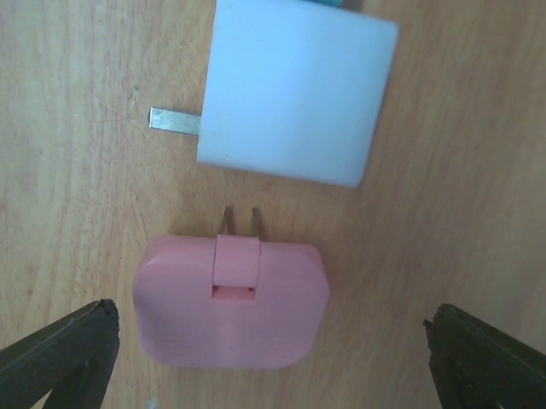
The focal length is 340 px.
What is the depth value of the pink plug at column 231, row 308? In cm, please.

Estimated at 11.2 centimetres.

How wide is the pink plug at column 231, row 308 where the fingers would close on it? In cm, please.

About 6.4 centimetres.

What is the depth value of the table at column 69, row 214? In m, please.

Its depth is about 0.124 metres.

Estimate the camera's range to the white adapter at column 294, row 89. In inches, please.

The depth is 3.7 inches.

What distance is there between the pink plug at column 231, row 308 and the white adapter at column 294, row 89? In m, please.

Just about 0.072 metres.

